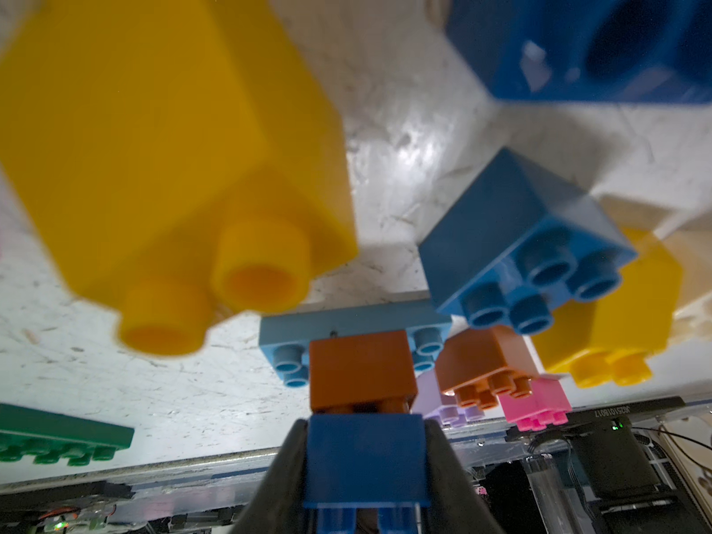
1. Where along the depth axis is the spot at x=106, y=439, counting from the camera?
roughly 16.2 centimetres
2. Which one's nearer, the spot at x=402, y=458 or the spot at x=38, y=397?
the spot at x=402, y=458
3. Of the two, the spot at x=162, y=373 and the spot at x=418, y=192, which one is farther back?
the spot at x=162, y=373
4. I'd like the distance from the camera to the spot at x=662, y=337.
roughly 8.0 centimetres
5. How far away from the viewer does the spot at x=469, y=233 sit?
roughly 6.3 centimetres
